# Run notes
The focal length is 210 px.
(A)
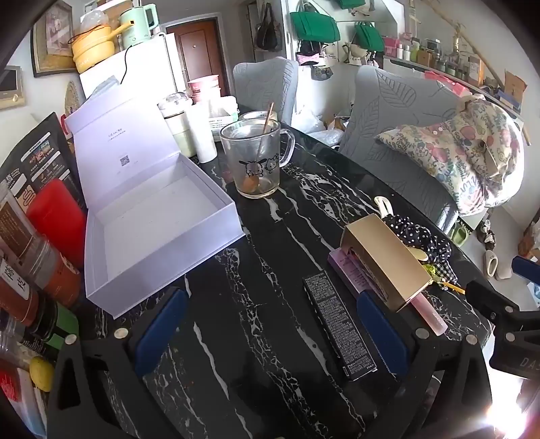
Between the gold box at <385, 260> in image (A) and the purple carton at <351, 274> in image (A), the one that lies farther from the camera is the purple carton.
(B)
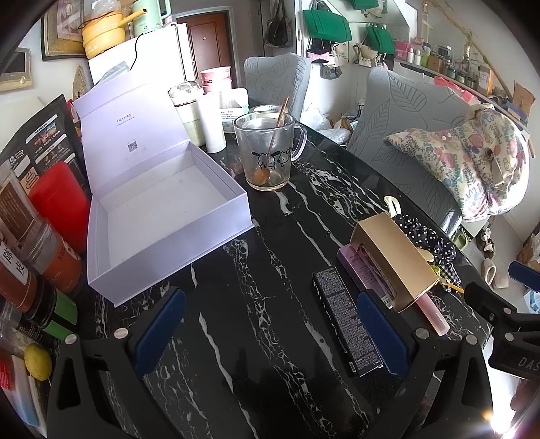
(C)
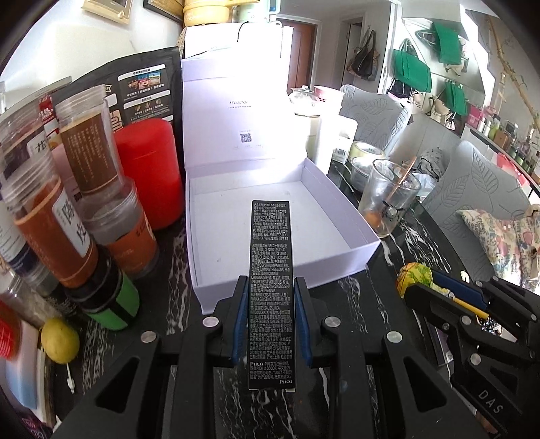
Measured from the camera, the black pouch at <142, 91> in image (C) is 24 cm away.
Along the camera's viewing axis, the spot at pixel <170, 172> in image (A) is 37 cm out.
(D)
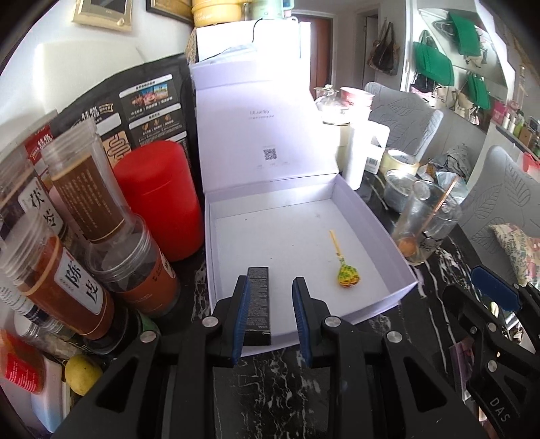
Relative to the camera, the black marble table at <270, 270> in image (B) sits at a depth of 23 cm.
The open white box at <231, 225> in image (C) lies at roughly 31 cm from the camera.
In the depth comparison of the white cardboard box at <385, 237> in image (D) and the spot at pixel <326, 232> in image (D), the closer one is the white cardboard box at <385, 237> in image (D).
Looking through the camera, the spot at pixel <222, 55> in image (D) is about 39 cm away.
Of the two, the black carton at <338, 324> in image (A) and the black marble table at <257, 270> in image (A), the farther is the black marble table.
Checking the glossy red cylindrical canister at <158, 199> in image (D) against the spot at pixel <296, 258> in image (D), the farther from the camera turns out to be the spot at pixel <296, 258> in image (D).
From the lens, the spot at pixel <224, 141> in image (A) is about 26 cm away.
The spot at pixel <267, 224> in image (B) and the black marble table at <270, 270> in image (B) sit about 7 cm from each other.
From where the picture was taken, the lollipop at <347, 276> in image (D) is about 23 cm away.
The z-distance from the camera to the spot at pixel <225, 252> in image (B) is 25 cm.
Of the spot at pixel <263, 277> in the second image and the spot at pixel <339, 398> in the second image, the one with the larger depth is the spot at pixel <263, 277> in the second image.
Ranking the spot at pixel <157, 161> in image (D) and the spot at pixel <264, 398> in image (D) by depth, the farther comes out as the spot at pixel <157, 161> in image (D).
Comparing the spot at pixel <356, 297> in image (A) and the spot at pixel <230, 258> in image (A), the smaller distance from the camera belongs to the spot at pixel <356, 297> in image (A).
